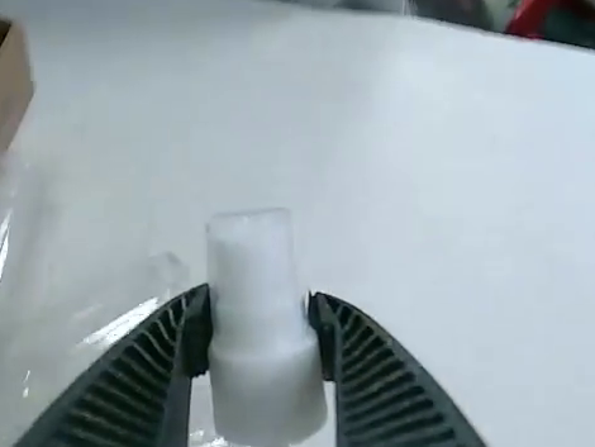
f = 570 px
**Question:** what depth is pixel (x=194, y=4) at
A rough figure will do.
**Answer:** Around 441 mm.

**Question:** For pixel (x=119, y=133) and pixel (x=75, y=345), which is farther from the camera?
**Answer:** Pixel (x=119, y=133).

**Question:** depth from camera for pixel (x=176, y=79)
A rough figure will do.
**Answer:** Around 396 mm.

**Question:** What is the depth value of pixel (x=190, y=134)? A rough figure will do.
**Answer:** Around 370 mm.

**Question:** What distance is pixel (x=570, y=57) from the camera at? A rough figure will do.
**Answer:** Around 509 mm.

